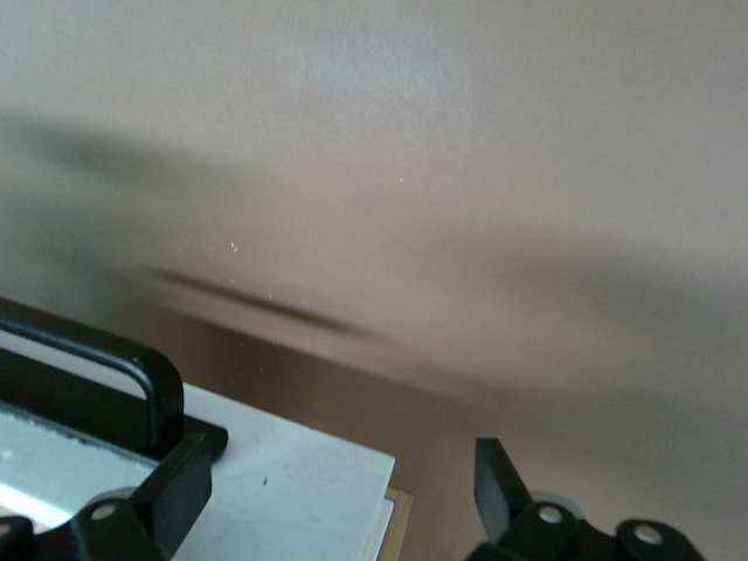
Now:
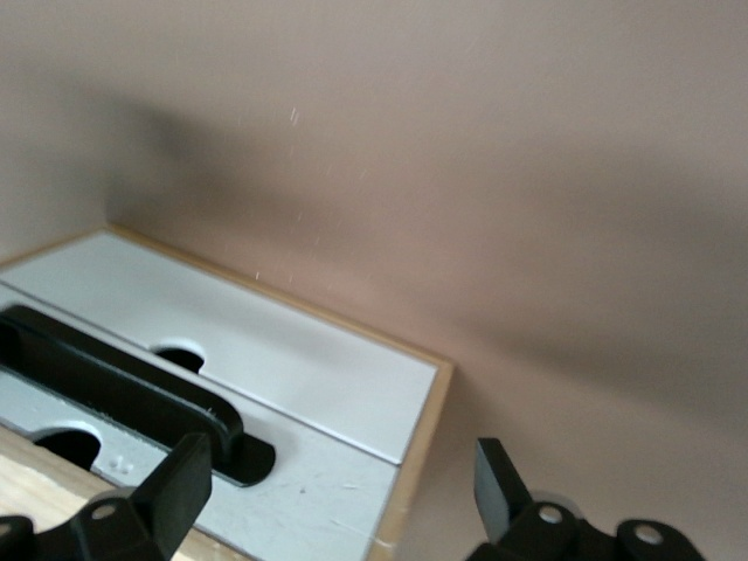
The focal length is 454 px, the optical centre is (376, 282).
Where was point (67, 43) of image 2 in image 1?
[9, 181]
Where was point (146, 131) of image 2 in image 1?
[85, 262]
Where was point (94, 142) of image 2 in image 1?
[30, 273]
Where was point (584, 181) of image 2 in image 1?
[526, 305]
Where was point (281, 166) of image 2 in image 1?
[222, 295]
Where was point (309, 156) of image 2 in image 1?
[251, 285]
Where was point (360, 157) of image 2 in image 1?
[302, 285]
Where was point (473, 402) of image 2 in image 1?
[439, 540]
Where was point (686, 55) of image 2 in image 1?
[602, 189]
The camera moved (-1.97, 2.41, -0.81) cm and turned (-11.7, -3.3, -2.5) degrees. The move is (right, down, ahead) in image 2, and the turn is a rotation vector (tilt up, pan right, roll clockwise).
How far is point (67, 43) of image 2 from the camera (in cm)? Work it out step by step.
Same point in image 1: (9, 181)
Lens distortion: small
With the camera's turn undone = (9, 181) rotated by (11.7, 3.3, 2.5) degrees = (33, 68)
Shift in x = 33 − 67 = -34 px
Pixels from centre = 33 − 376 = -343 px
Depth = (focal length × move right − pixels from centre × move ahead) ÷ shift = (454 × (-1.97) − (-343) × (-0.81)) ÷ (-34) = (-894.38 − 277.83) ÷ (-34) = -1172.21 ÷ (-34) = 34.5 cm
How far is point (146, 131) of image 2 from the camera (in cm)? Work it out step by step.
Same point in image 1: (85, 262)
Lens distortion: small
With the camera's turn undone = (85, 262) rotated by (11.7, 3.3, 2.5) degrees = (115, 157)
Shift in x = 115 − 146 = -31 px
Pixels from centre = 115 − 376 = -261 px
Depth = (focal length × move right − pixels from centre × move ahead) ÷ shift = (454 × (-1.97) − (-261) × (-0.81)) ÷ (-31) = (-894.38 − 211.41) ÷ (-31) = -1105.79 ÷ (-31) = 35.7 cm
